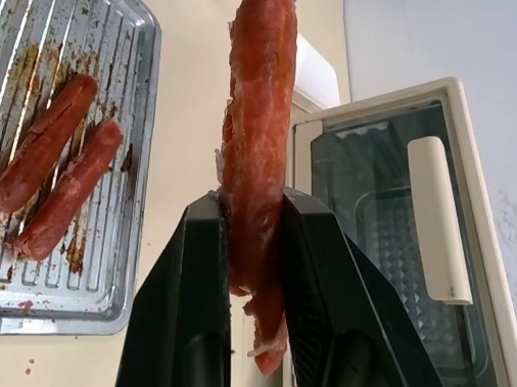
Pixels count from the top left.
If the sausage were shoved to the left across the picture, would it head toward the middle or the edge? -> The edge.
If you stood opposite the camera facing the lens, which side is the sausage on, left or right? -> Right.
